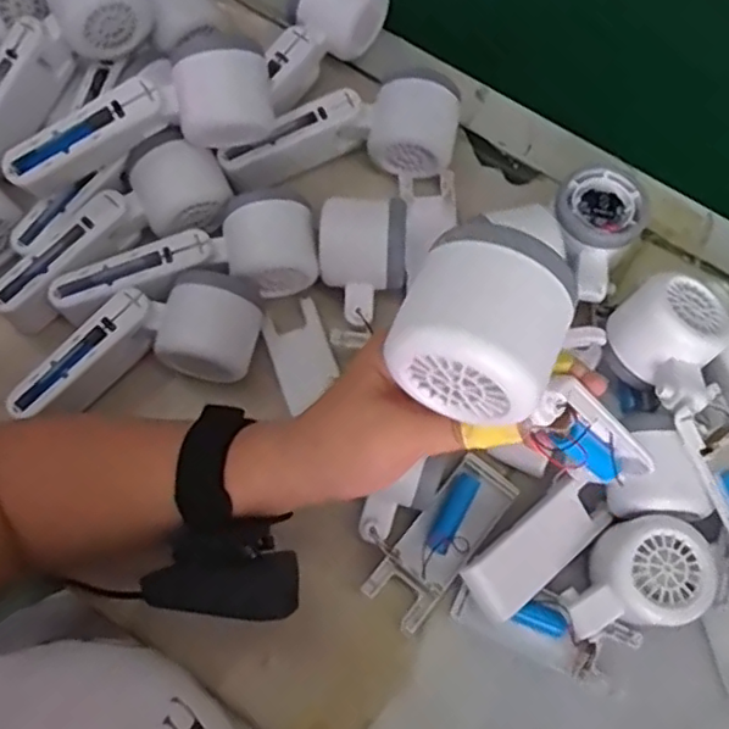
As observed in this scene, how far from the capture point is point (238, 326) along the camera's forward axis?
17.82 inches

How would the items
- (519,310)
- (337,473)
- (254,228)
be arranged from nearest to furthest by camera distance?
(519,310) → (337,473) → (254,228)

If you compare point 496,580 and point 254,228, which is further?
point 254,228

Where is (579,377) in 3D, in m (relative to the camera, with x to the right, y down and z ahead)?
(0.087, 0.005, 0.299)

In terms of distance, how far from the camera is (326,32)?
0.513m

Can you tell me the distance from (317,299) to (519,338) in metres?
0.258

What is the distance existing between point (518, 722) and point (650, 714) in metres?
0.074

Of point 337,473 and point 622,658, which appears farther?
point 622,658

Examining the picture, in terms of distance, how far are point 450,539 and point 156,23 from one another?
387 mm

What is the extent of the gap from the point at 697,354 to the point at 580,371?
0.164m

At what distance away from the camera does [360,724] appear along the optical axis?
1.369 feet

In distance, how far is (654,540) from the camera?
403mm

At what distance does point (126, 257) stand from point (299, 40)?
19.2 centimetres

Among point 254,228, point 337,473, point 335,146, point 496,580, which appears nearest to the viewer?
point 337,473

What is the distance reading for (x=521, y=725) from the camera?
0.415m

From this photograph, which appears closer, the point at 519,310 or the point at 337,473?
the point at 519,310

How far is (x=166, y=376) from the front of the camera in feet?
1.552

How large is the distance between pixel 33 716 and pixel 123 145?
336mm

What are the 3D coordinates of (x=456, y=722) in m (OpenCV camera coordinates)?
(0.052, 0.202, 0.417)

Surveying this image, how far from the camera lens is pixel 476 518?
0.444 m

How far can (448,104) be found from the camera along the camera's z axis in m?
0.497

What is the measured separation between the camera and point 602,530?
17.37 inches

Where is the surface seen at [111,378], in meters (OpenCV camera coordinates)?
(-0.159, 0.009, 0.464)
